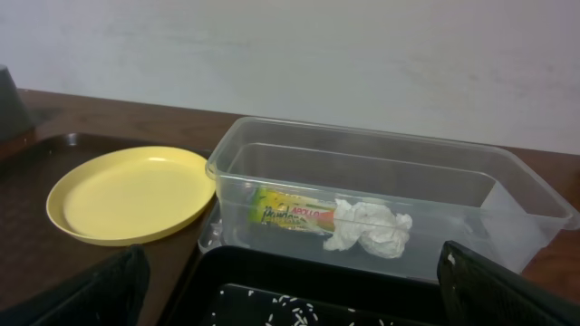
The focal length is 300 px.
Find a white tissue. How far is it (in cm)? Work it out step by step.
Pixel: (367, 225)
Edges: (334, 224), (408, 234)
Size in pixels = sqrt((408 - 334)^2 + (234 - 224)^2) = 75 px
Real size ≈ 6.5 cm
Distance = focal length * real size / size in pixels = 300 * 6.5 / 75 = 26.0 cm
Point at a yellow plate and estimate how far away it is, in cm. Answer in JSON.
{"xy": [133, 195], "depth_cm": 36.4}
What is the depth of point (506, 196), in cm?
31.6
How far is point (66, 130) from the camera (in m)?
0.503
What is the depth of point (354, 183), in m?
0.376
